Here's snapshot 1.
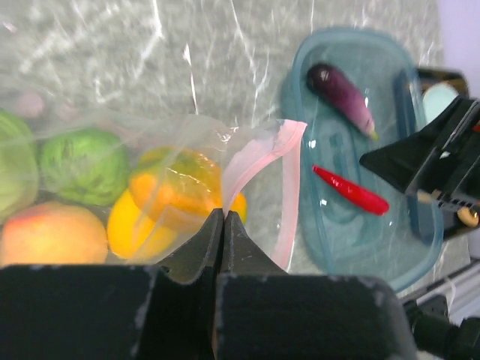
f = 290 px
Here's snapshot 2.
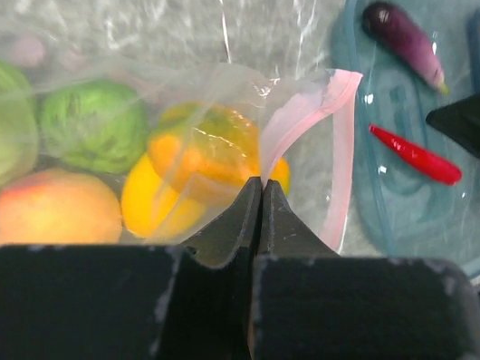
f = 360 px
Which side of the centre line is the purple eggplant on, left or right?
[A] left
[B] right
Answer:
B
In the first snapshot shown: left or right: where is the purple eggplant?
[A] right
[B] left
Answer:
A
